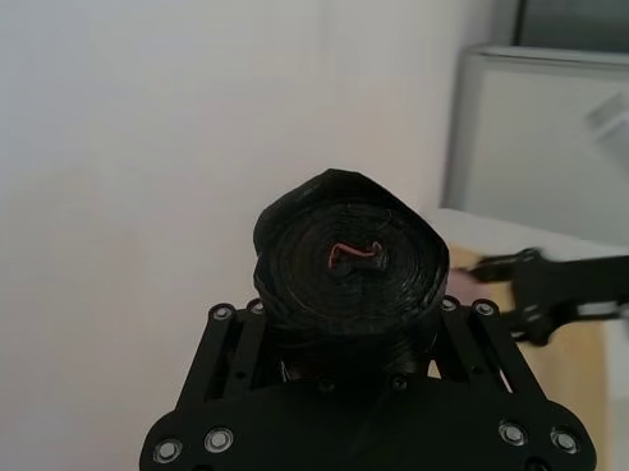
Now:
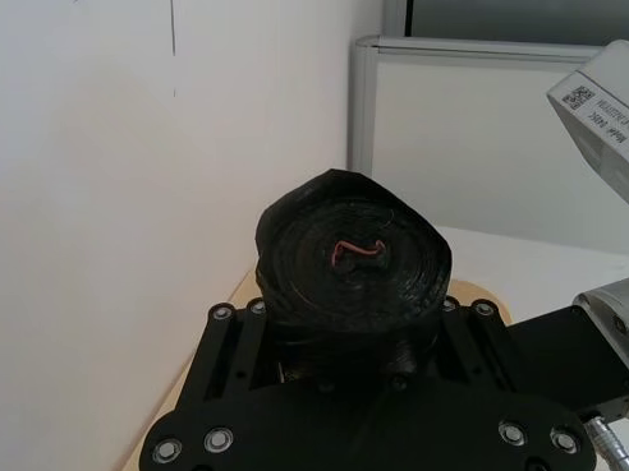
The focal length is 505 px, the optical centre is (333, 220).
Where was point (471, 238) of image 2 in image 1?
[565, 244]
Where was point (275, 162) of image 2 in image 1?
[385, 154]
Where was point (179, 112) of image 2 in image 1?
[319, 99]
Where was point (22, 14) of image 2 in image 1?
[232, 14]
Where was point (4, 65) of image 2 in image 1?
[217, 51]
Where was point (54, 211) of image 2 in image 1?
[230, 165]
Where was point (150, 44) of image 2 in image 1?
[306, 41]
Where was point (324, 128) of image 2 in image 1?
[429, 128]
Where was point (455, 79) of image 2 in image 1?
[561, 89]
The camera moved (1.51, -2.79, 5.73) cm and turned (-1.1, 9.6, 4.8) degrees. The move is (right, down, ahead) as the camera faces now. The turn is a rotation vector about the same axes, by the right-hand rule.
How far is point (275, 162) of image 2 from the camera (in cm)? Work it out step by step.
Match in image 1: (385, 154)
Lens distortion: small
Corrected for the turn = (385, 154) rotated by (1.1, -9.6, -4.8) degrees = (294, 144)
Parallax in x = 294 - 275 = 19 px
Pixels from centre = 294 - 333 = -39 px
Depth = (focal length × move right - pixels from centre × move ahead) / parallax = (505 × 1.51 - (-39) × 5.73) / 19 = (762.55 - (-223.47)) / 19 = 986.02 / 19 = 51.9 cm
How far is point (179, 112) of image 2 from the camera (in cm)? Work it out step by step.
Match in image 1: (319, 99)
Lens distortion: small
Corrected for the turn = (319, 99) rotated by (1.1, -9.6, -4.8) degrees = (222, 91)
Parallax in x = 222 - 179 = 43 px
Pixels from centre = 222 - 333 = -111 px
Depth = (focal length × move right - pixels from centre × move ahead) / parallax = (505 × 1.51 - (-111) × 5.73) / 43 = (762.55 - (-636.03)) / 43 = 1398.58 / 43 = 32.5 cm
